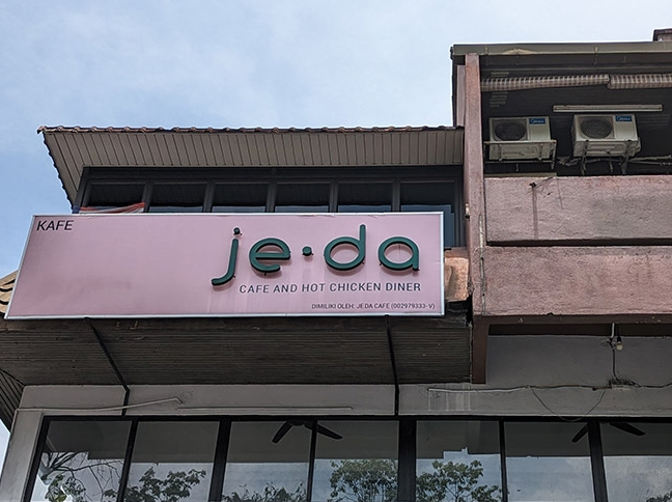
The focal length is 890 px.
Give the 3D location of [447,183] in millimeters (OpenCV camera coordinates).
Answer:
(1497, -911, 11970)

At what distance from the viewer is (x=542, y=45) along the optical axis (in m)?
11.6

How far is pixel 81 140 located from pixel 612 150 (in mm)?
7022

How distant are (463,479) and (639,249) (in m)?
3.23

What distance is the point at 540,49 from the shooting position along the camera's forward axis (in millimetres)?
11569

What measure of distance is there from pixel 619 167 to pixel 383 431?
16.3ft

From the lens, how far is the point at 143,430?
10.6 m

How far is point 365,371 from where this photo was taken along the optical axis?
10.5m

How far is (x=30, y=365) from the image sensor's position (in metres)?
10.6

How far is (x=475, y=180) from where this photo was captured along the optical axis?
1049 centimetres

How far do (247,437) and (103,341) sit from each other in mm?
2007

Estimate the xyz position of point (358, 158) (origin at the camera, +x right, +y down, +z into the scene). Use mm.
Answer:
(299, -1237, 11953)

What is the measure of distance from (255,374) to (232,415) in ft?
1.83

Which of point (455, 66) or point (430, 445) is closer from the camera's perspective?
point (430, 445)

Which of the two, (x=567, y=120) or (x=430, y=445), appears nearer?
(x=430, y=445)

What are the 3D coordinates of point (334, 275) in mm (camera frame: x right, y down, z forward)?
(-16, 268, 9783)

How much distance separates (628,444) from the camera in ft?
33.1

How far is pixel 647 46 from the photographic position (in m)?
11.5

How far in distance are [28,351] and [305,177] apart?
419 cm

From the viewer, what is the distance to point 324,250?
9950mm

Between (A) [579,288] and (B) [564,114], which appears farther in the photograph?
(B) [564,114]
